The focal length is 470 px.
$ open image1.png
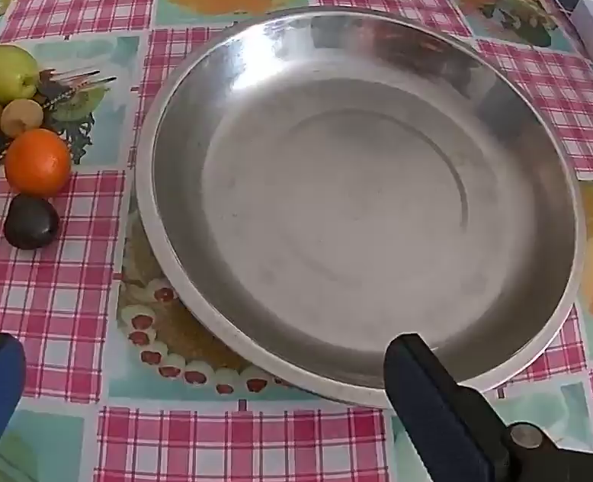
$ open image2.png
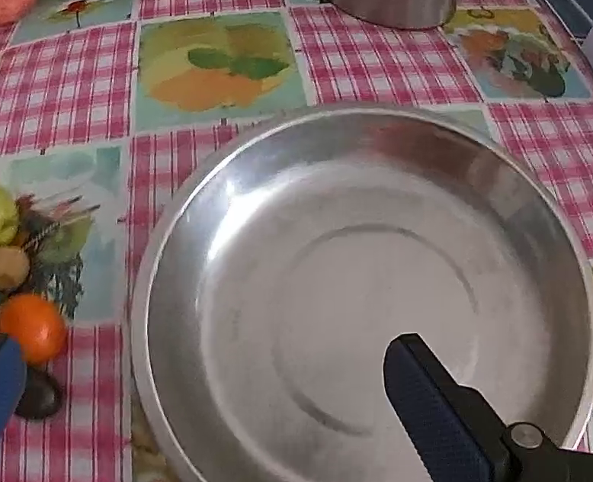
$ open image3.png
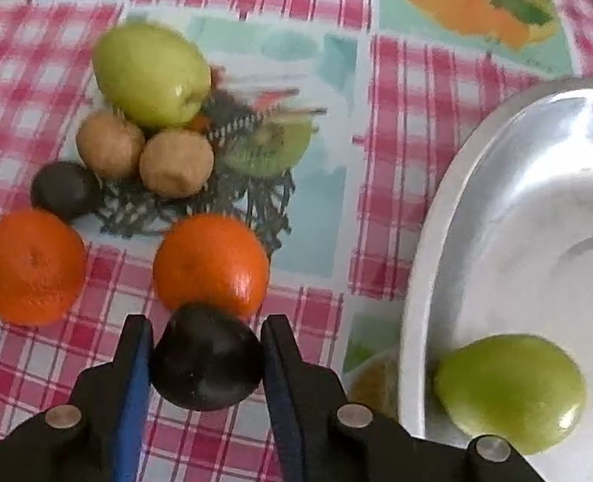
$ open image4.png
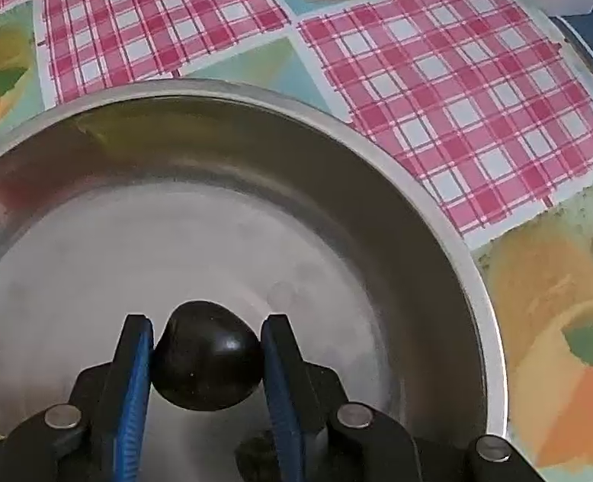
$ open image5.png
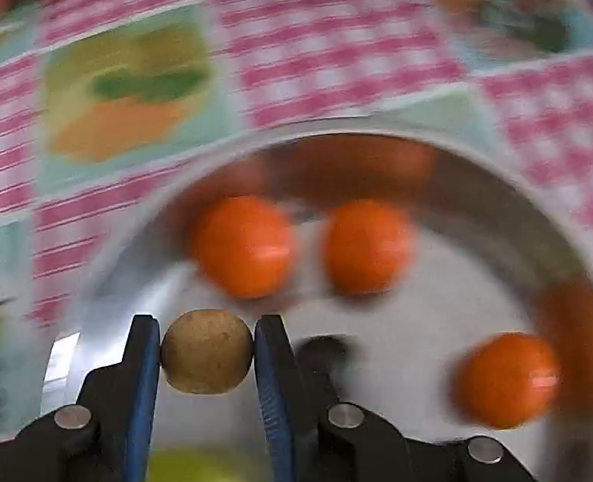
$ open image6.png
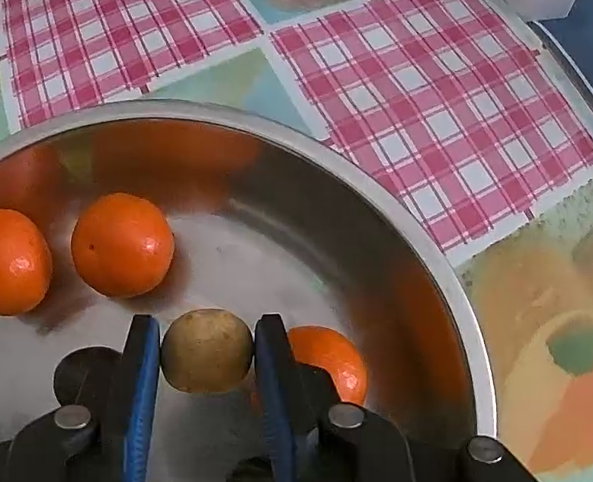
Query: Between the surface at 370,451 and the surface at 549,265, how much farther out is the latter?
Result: 0.100 m
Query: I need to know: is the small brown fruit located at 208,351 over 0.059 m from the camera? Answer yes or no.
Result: yes
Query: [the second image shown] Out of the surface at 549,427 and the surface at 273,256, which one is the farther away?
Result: the surface at 273,256
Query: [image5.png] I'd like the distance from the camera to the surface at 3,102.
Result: 0.249 m
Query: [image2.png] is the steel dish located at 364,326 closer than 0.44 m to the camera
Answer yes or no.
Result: yes
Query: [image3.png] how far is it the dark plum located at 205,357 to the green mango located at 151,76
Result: 0.102 m
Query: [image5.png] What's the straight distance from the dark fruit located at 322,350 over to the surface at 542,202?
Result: 0.105 m
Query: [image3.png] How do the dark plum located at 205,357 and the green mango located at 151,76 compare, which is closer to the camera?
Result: the dark plum
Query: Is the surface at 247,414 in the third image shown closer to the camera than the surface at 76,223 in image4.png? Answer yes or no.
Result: yes
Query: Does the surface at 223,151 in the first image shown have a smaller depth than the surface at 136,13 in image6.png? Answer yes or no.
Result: no
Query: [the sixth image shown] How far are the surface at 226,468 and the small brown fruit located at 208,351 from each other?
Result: 0.061 m
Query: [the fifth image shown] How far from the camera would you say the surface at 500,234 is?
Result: 0.187 m
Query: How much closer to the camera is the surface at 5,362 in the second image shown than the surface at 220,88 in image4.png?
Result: 0.074 m
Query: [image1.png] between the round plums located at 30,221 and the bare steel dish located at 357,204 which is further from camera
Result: the bare steel dish
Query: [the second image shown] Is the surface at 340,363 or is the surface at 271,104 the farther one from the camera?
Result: the surface at 271,104
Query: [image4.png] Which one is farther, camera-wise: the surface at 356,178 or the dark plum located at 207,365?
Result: the surface at 356,178
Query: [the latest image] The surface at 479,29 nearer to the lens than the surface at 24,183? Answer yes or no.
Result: no
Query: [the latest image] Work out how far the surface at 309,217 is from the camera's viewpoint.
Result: 0.162 m
